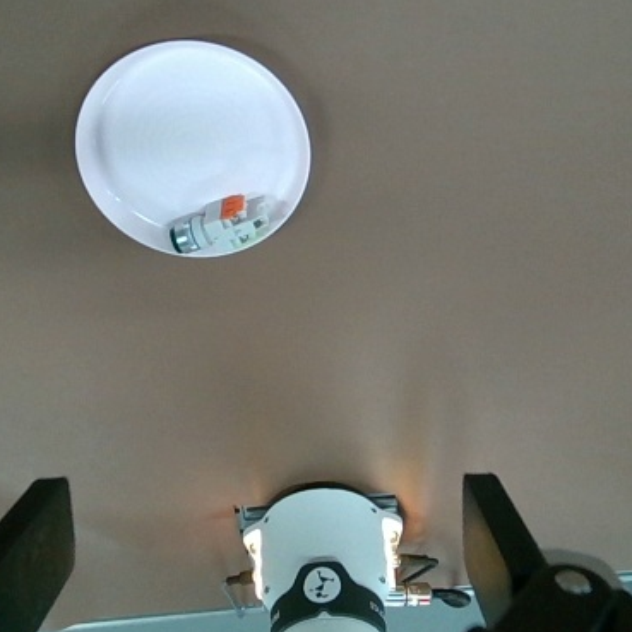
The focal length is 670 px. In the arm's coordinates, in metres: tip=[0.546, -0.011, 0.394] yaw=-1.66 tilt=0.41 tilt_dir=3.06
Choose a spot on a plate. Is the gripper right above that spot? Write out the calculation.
Plate: pixel (172, 122)
Going straight down, the gripper lands at: (288, 64)
Gap right in the picture ≈ -0.093 m
Gap up in the picture ≈ -0.044 m
Picture right, in the arm's axes = (cos(yaw), sin(yaw)) = (cos(-1.66), sin(-1.66)) = (-0.089, -0.996)
Picture up, in the arm's axes = (-sin(yaw), cos(yaw)) = (0.996, -0.089)
Move = gap right · picture right + gap up · picture up = -0.093 · (-0.089, -0.996) + (-0.044) · (0.996, -0.089) = (-0.036, 0.097) m
Target = tip + move = (0.546, -0.011) + (-0.036, 0.097) = (0.510, 0.086) m
Distance to move = √((-0.036)² + 0.097²) = 0.103 m
Lined up (within 0.02 m)? 0.103 ≥ 0.02, so no
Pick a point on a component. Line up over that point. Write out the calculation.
Component: pixel (221, 225)
Going straight down, the gripper lands at: (288, 64)
Gap right in the picture ≈ -0.057 m
Gap up in the picture ≈ -0.121 m
Picture right, in the arm's axes = (cos(yaw), sin(yaw)) = (cos(-1.66), sin(-1.66)) = (-0.089, -0.996)
Picture up, in the arm's axes = (-sin(yaw), cos(yaw)) = (0.996, -0.089)
Move = gap right · picture right + gap up · picture up = -0.057 · (-0.089, -0.996) + (-0.121) · (0.996, -0.089) = (-0.115, 0.068) m
Target = tip + move = (0.546, -0.011) + (-0.115, 0.068) = (0.431, 0.057) m
Distance to move = √((-0.115)² + 0.068²) = 0.134 m
Already lined up (within 0.02 m)? 0.134 ≥ 0.02, so no
